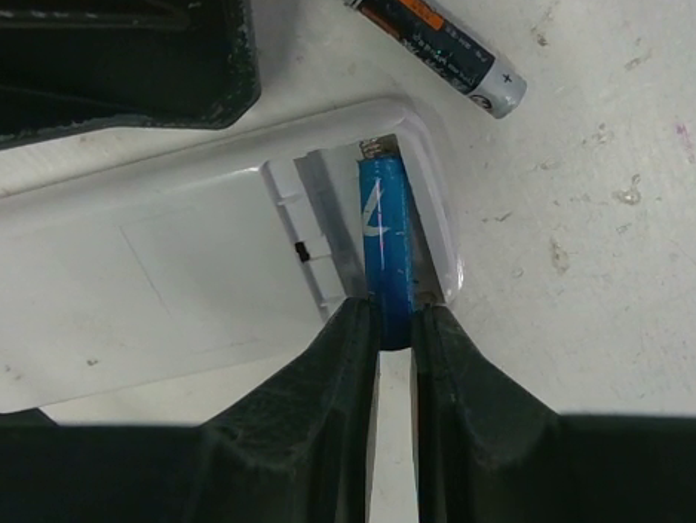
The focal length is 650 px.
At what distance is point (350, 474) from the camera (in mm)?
95

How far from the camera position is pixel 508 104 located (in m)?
0.13

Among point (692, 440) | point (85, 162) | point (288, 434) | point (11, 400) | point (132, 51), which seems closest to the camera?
point (692, 440)

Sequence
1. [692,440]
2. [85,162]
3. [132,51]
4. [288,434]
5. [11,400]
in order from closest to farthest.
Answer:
1. [692,440]
2. [288,434]
3. [132,51]
4. [85,162]
5. [11,400]

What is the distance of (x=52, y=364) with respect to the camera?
0.565 feet

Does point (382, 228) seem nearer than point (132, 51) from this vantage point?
No

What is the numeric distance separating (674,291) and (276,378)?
0.385 feet

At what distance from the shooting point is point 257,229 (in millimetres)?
144

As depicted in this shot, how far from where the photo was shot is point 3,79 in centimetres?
8.9

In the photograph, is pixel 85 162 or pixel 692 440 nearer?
pixel 692 440

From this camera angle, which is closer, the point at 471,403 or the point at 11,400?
the point at 471,403

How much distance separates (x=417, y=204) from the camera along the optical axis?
5.61 inches

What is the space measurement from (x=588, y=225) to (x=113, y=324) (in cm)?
11.9

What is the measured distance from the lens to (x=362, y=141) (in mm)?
136

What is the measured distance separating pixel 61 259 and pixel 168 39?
7.9 centimetres

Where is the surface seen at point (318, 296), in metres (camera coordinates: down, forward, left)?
(0.008, 0.154, 0.007)

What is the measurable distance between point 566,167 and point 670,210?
0.097 feet

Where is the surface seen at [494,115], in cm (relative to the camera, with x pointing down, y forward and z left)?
(-3.1, 13.3, -3.1)

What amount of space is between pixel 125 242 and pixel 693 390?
0.16 meters

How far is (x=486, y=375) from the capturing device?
0.10 m

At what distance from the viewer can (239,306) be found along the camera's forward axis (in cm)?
15.7

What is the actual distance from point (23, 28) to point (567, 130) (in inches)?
4.22

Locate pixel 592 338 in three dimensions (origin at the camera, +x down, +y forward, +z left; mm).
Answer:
(21, 174, -68)
